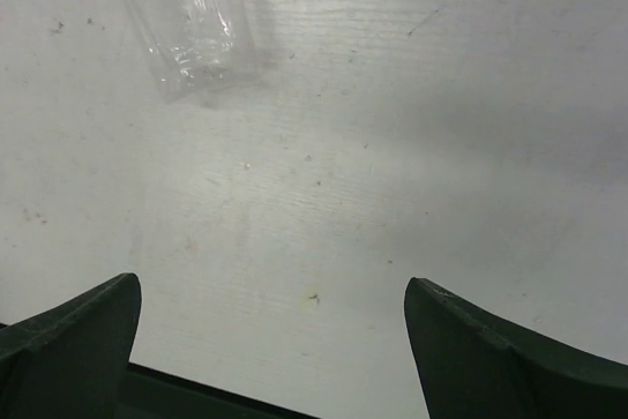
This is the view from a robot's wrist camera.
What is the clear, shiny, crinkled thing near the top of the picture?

A piece of clear plastic, like a bag.

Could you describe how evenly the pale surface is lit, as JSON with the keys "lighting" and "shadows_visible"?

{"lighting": "uneven", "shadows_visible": true}

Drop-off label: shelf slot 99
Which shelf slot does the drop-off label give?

The label gives shelf slot 99.

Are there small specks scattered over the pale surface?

Yes, there are.

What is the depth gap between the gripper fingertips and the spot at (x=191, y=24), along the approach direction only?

20.9 centimeters or so.

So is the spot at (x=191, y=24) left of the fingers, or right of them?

I'd say left.

